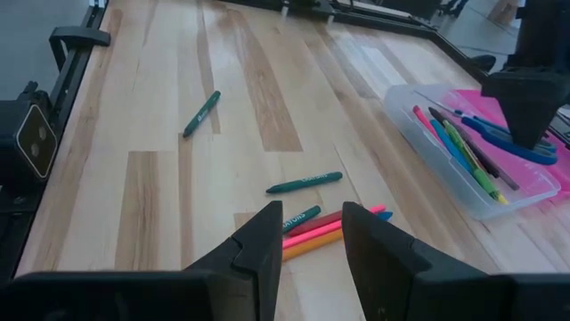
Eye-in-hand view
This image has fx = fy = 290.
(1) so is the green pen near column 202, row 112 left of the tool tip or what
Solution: Yes
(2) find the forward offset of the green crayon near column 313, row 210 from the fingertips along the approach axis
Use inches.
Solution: Around 5.5in
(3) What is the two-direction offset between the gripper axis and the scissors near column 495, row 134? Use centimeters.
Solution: 23.1cm to the right, then 3.0cm down
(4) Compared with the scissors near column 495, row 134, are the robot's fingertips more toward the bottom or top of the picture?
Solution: Bottom
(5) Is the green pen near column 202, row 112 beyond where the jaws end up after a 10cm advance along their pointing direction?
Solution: Yes
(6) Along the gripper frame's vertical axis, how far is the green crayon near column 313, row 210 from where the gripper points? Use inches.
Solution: 3.2in down
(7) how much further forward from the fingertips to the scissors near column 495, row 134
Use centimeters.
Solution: Around 22.6cm
